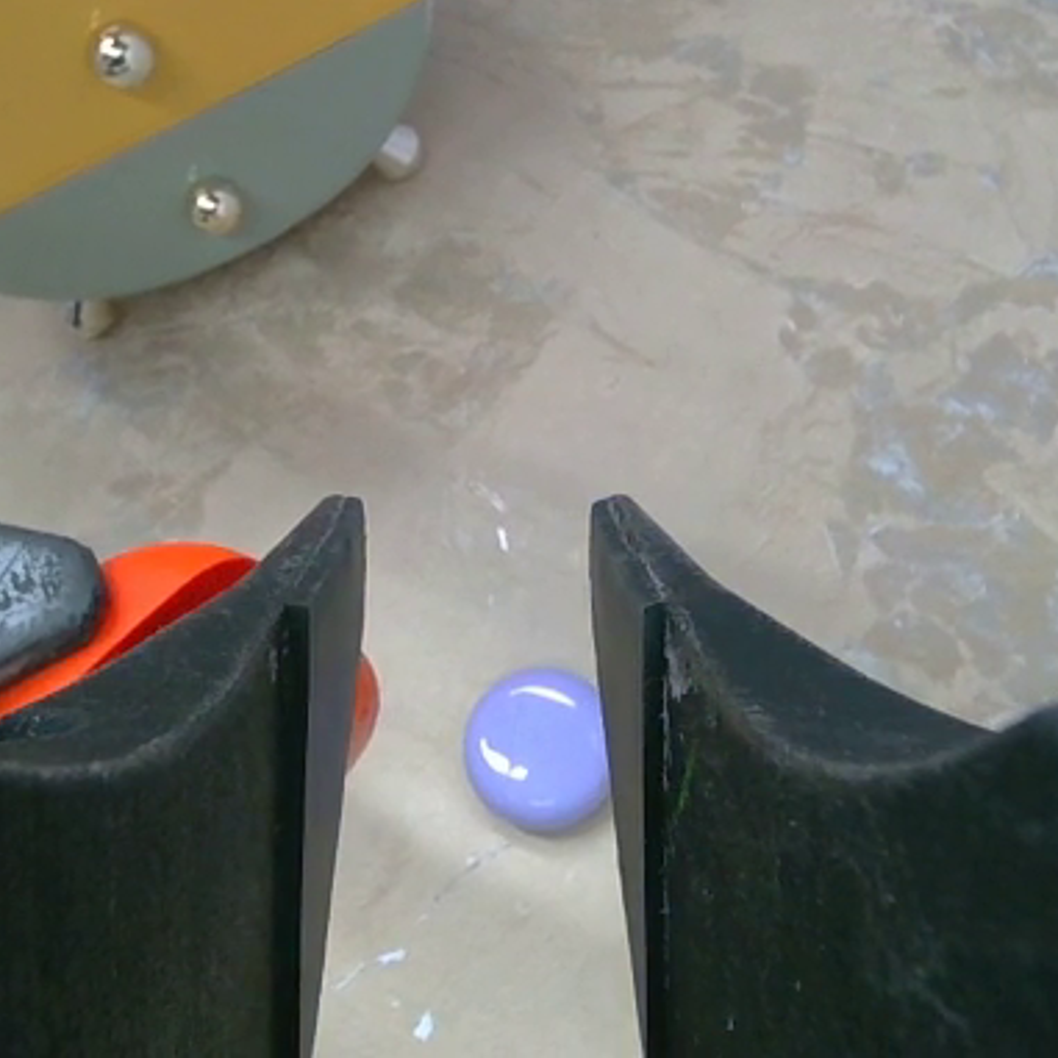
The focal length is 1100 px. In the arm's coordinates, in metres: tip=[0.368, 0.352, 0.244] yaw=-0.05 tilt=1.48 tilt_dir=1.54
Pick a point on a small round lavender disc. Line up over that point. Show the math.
Small round lavender disc: pixel (537, 759)
Going straight down, the gripper lands at: (647, 850)
Error right in the image ≈ -0.029 m
Error up in the image ≈ 0.024 m
Image right, in the arm's axes = (cos(yaw), sin(yaw)) = (cos(-0.05), sin(-0.05)) = (0.999, -0.050)
Image up, in the arm's axes = (-sin(yaw), cos(yaw)) = (0.050, 0.999)
Move = error right × image right + error up × image up = -0.029 × (0.999, -0.050) + 0.024 × (0.050, 0.999) = (-0.028, 0.025) m
New position = tip + move = (0.368, 0.352) + (-0.028, 0.025) = (0.340, 0.377) m
Distance to move = √((-0.028)² + 0.025²) = 0.038 m
Lined up to begin with (within 0.02 m)? 0.038 ≥ 0.02, so no
